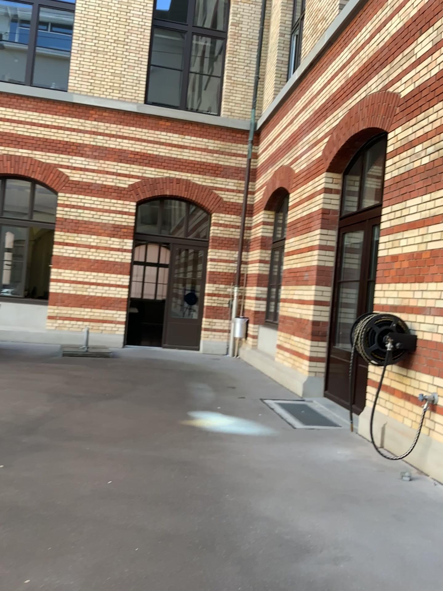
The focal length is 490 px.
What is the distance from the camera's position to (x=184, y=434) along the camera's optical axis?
4613 mm

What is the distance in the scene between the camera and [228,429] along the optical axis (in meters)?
4.87

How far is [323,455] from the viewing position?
425cm

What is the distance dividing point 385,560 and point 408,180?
3322 millimetres

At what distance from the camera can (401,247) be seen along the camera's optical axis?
4648mm

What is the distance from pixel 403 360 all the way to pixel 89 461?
2854mm

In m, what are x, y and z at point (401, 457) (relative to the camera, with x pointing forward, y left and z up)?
(4.23, -1.53, -1.40)

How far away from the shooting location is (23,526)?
2721 millimetres

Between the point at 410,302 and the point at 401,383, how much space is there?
29.3 inches

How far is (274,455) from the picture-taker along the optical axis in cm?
418

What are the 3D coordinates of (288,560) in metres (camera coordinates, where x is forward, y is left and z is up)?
(2.55, -0.34, -1.37)

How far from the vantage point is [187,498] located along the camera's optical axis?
3.19 metres

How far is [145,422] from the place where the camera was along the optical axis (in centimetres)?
486

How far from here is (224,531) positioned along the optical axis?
110 inches

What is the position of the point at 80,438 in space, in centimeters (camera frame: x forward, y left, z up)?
(425, 122, -124)

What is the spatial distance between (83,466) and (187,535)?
123cm

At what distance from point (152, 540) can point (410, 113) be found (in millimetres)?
4284
